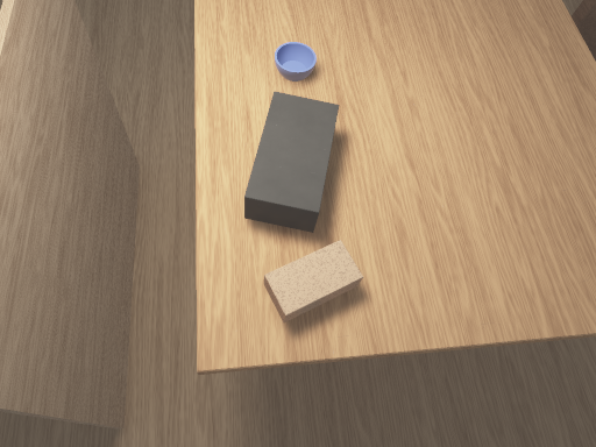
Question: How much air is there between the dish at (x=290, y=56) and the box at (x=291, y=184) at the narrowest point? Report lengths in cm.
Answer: ~9.7 centimeters

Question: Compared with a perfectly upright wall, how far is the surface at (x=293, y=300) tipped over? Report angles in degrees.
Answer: ~90°

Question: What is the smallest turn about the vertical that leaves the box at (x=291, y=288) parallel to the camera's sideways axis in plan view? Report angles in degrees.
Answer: ~28°

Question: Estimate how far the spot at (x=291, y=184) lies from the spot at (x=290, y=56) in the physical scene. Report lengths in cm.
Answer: ~38.1 centimeters

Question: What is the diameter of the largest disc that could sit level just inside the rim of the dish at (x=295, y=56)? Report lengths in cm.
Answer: ~8.0 centimeters

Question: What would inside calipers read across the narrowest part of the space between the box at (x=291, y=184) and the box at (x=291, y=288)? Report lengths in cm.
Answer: ~4.8 centimeters

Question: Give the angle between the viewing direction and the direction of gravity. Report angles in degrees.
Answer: ~27°

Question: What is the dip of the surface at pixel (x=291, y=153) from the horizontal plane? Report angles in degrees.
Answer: ~0°

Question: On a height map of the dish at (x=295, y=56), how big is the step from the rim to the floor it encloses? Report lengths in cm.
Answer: ~3.7 centimeters

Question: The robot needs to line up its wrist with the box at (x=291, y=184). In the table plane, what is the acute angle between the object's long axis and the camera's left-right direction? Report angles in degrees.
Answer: ~79°

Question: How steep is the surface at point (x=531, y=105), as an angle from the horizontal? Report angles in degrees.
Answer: ~0°

